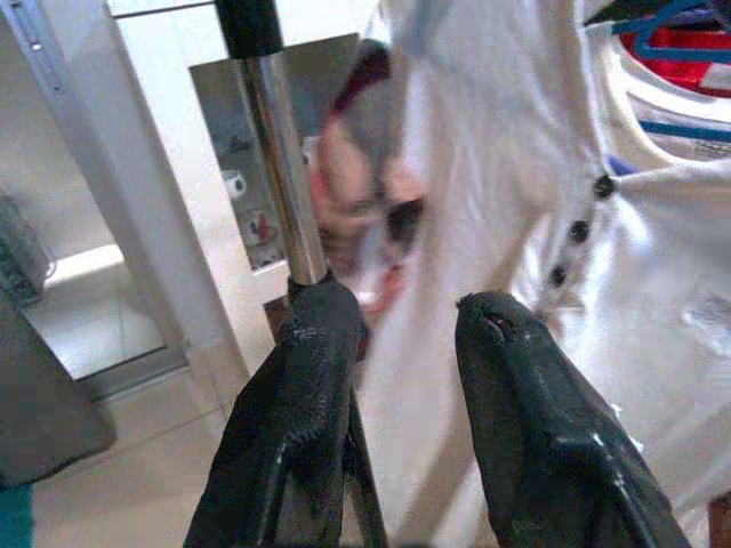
In camera coordinates, the surface at 86,45 has a depth of 79.9 centimetres.
Between the surface at 157,285 and the surface at 224,207, the one more in the foreground is the surface at 224,207.
From the surface at 206,49 to the surface at 59,410 it is 76.7 centimetres.
The direct distance between the surface at 86,45 and the surface at 157,285 works out to 48.3 centimetres.
Along the optical axis, the surface at 159,203 is offset behind the surface at 206,49 by 34.3 centimetres.
